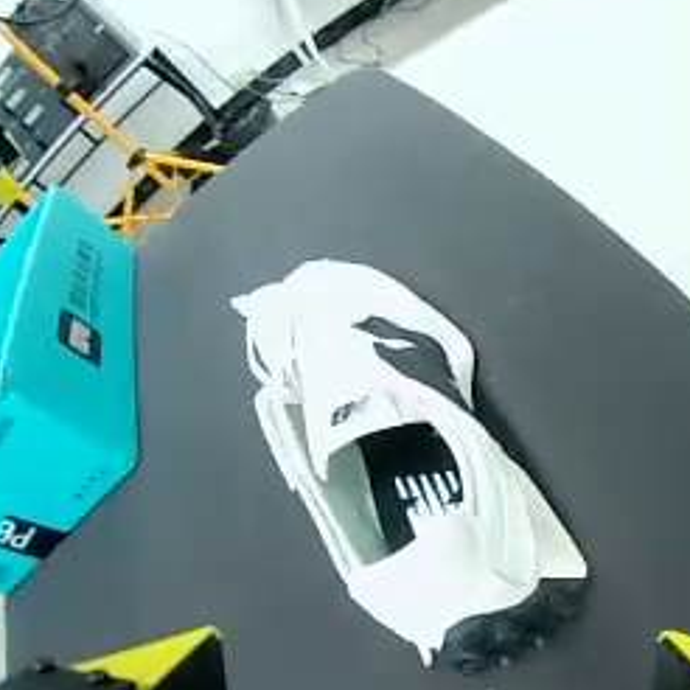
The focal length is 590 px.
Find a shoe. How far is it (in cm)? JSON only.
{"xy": [396, 363], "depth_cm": 27.7}
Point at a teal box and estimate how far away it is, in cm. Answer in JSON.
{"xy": [29, 419], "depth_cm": 39.6}
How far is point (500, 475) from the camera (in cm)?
24.0
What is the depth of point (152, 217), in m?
2.363
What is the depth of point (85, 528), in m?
0.493
